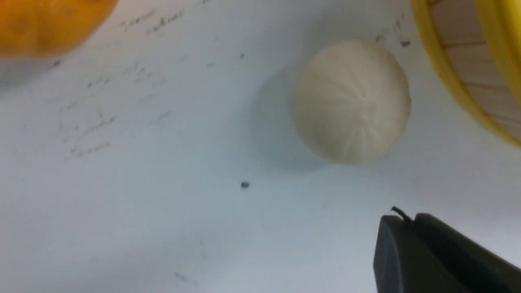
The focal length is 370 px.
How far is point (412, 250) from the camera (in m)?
0.095
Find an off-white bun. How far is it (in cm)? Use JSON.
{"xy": [351, 102], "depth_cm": 14.7}
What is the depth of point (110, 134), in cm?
18.8
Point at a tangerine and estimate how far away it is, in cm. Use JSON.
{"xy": [45, 24], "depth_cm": 12.7}
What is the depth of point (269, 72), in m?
0.181
